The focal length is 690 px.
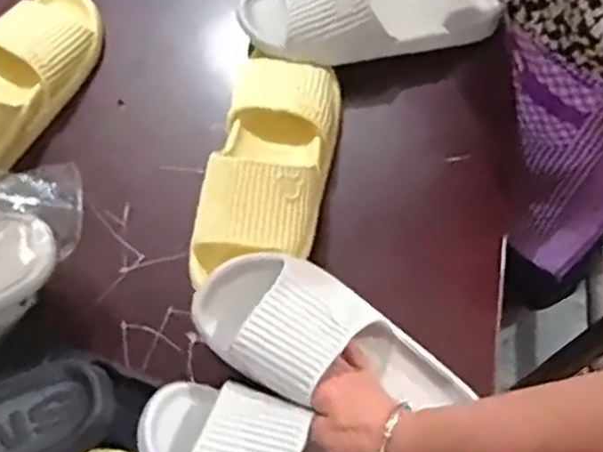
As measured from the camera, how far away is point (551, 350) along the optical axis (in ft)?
4.293

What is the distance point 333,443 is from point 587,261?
897 mm

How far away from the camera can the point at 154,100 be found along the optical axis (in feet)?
2.452

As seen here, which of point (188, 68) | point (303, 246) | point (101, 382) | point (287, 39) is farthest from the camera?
point (188, 68)

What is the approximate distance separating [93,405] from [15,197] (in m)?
0.198

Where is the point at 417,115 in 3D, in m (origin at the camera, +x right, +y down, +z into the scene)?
(0.119, -0.112, 0.724)

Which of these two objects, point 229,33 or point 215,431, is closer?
point 215,431

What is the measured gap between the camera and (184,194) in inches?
28.05

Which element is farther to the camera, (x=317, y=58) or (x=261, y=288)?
(x=317, y=58)

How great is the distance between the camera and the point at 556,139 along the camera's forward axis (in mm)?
696

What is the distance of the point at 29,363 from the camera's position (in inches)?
24.16

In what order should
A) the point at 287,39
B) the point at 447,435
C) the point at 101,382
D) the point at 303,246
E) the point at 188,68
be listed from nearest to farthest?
the point at 447,435 → the point at 101,382 → the point at 303,246 → the point at 287,39 → the point at 188,68

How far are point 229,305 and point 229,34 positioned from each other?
0.352 m

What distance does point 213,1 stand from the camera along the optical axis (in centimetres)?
79.6

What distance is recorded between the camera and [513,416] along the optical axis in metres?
0.435

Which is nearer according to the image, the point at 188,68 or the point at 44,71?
the point at 44,71

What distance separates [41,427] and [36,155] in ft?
0.944

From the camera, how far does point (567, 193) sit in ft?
2.526

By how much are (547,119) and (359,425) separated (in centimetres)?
36.9

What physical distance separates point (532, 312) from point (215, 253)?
2.870ft

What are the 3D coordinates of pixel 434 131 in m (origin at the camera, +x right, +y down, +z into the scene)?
(0.139, -0.098, 0.736)

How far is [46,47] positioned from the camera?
69.9 centimetres

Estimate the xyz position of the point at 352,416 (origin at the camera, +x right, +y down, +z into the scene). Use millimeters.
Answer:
(37, 140, 498)
